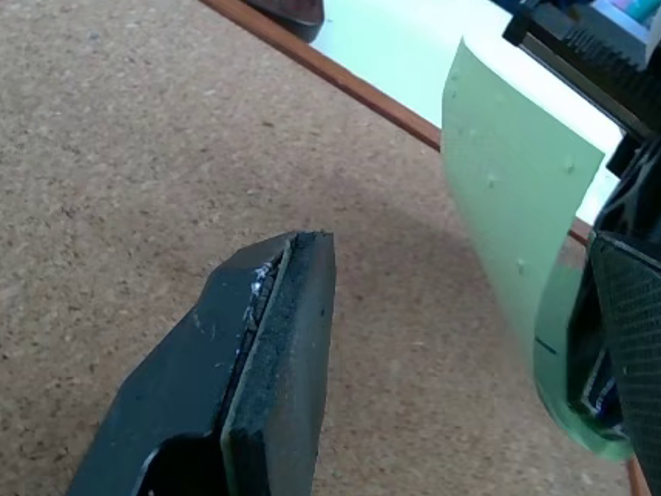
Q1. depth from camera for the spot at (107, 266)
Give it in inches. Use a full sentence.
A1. The spot at (107, 266) lies at roughly 6.4 in from the camera.

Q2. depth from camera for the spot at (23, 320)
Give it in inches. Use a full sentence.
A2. The spot at (23, 320) lies at roughly 5.6 in from the camera.

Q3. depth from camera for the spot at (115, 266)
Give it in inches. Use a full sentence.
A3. The spot at (115, 266) lies at roughly 6.4 in from the camera.

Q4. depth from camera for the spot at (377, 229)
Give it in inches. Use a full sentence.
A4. The spot at (377, 229) lies at roughly 9.0 in from the camera.

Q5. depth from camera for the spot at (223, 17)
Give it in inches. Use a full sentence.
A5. The spot at (223, 17) lies at roughly 11.1 in from the camera.

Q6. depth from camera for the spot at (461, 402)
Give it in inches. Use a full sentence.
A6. The spot at (461, 402) lies at roughly 7.4 in from the camera.

